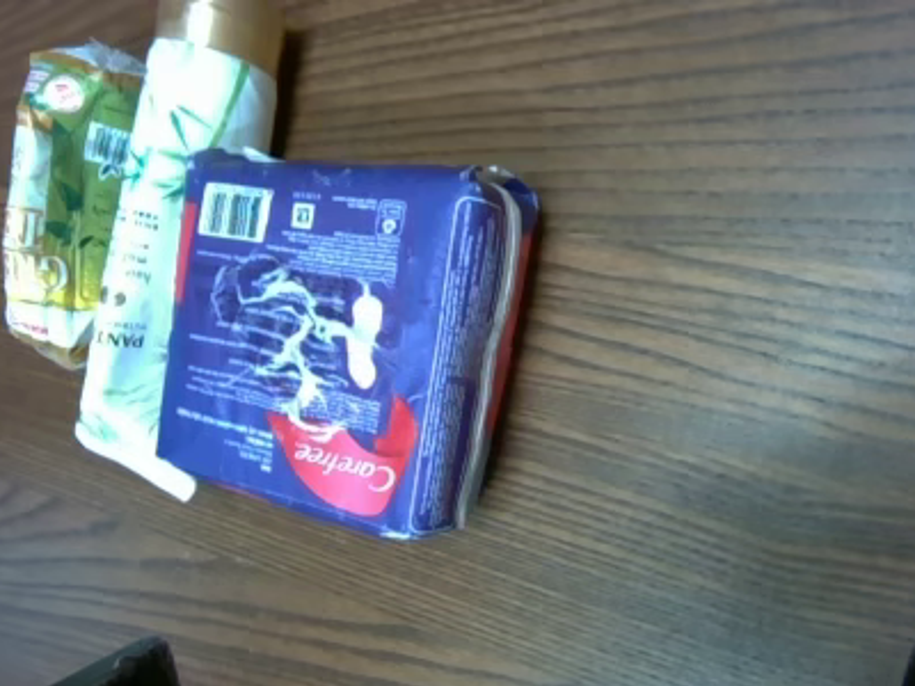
1. Suppose the gripper picks items starting from the bottom of the frame and working up. Which of the purple packet near [351, 270] or the green packet near [81, 88] does it pick first?
the purple packet
2. For the purple packet near [351, 270] to stay on its side of the gripper but get farther away, must it move right or left in the camera's view?
left
3. Reading the image from its top edge downward, does the purple packet near [351, 270] come before the green packet near [81, 88]?
no
4. If the gripper moves right in the camera's view, relative to the purple packet near [351, 270] is it heading toward it or away from it?
away from it
